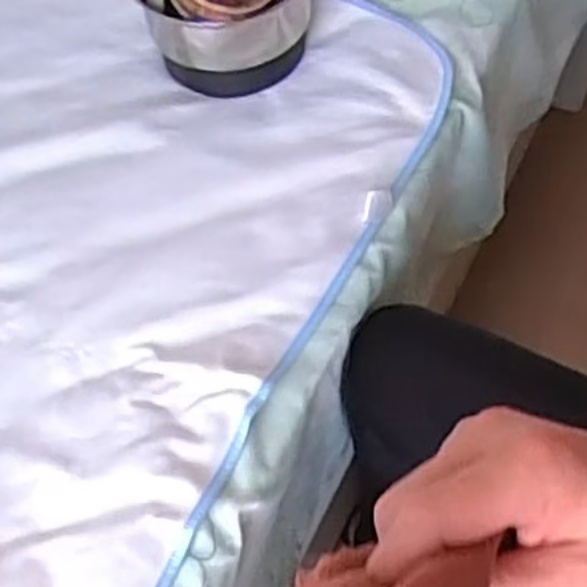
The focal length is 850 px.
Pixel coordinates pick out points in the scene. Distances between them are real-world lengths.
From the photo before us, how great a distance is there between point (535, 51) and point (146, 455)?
676 mm

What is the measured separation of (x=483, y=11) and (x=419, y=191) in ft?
0.72

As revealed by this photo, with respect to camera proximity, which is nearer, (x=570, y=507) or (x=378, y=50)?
(x=570, y=507)

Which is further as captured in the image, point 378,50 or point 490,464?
point 378,50

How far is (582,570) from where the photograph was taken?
0.29m

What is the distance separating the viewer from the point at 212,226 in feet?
2.25

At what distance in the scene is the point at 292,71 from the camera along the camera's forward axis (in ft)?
2.61

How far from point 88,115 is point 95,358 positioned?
252 millimetres

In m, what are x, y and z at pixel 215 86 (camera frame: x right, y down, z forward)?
(-0.069, -0.179, 0.776)

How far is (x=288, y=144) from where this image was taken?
2.427 ft

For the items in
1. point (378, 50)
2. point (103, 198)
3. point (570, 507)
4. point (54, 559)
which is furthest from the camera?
point (378, 50)

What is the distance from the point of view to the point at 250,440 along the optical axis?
0.58 m

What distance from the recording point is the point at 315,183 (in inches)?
28.17

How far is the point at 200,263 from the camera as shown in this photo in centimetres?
66.8

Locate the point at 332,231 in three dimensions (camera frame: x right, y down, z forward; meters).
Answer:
(0.031, -0.047, 0.686)

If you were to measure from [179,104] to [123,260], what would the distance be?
0.18m

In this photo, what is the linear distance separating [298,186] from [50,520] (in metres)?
0.34

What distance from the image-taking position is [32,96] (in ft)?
2.60

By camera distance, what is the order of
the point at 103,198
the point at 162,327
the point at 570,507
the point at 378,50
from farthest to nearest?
1. the point at 378,50
2. the point at 103,198
3. the point at 162,327
4. the point at 570,507

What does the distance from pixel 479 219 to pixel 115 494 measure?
1.673ft

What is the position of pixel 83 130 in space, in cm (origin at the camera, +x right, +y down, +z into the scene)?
(-18.2, -13.8, 75.4)

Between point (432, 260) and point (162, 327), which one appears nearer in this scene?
point (162, 327)

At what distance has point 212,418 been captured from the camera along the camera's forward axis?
58.3cm
